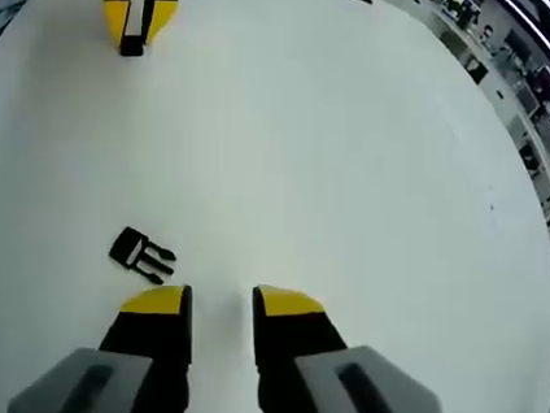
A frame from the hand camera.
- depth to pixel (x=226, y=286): 14.1 centimeters
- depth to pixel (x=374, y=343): 16.1 centimeters
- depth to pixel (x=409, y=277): 19.5 centimeters
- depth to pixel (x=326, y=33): 31.8 centimeters
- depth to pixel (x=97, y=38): 17.2 centimeters
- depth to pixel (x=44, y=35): 15.0 centimeters
